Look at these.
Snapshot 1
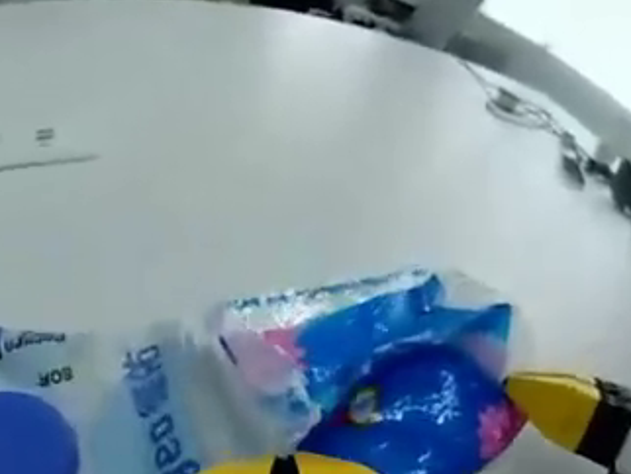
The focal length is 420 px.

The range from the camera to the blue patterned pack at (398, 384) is 16.3cm.
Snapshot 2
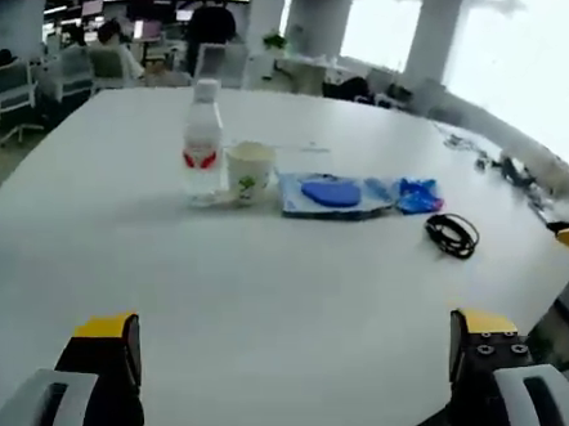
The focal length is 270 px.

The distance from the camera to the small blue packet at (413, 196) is 50.9cm.
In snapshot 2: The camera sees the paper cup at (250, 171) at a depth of 36.7cm.
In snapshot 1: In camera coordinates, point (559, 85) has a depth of 180.5cm.
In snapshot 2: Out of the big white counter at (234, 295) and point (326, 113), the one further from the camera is point (326, 113).
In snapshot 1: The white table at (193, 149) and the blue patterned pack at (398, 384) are 21.3cm apart.
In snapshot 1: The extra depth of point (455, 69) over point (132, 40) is 47.0cm.
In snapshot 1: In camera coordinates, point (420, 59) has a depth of 83.8cm.
